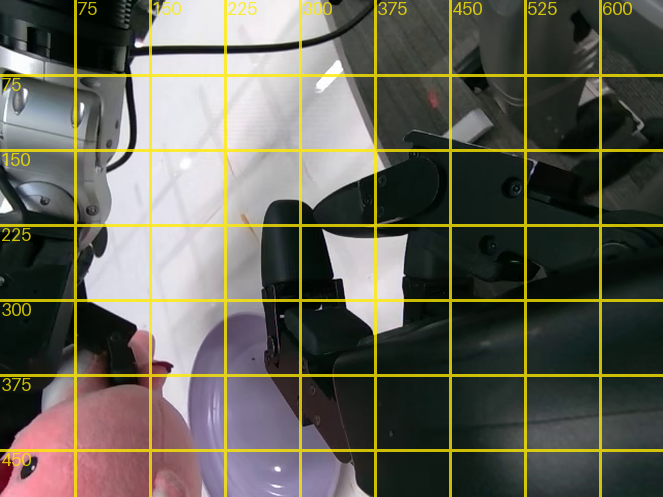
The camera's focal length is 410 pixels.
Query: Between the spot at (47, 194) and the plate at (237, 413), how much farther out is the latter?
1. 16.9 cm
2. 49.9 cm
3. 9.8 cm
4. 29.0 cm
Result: 1
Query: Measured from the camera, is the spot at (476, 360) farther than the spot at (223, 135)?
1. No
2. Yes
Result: 1
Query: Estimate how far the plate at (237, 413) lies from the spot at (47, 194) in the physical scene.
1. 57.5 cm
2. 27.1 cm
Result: 2
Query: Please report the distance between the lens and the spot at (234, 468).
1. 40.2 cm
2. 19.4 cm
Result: 1
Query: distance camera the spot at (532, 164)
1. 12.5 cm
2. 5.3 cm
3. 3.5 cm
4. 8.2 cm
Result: 4
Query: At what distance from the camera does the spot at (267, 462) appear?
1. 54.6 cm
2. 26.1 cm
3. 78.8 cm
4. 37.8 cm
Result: 4
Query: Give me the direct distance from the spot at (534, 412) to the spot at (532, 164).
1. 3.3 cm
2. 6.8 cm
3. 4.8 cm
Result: 3
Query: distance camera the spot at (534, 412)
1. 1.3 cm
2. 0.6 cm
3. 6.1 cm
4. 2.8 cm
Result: 3
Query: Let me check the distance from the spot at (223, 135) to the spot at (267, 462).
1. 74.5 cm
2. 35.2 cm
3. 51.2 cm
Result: 2
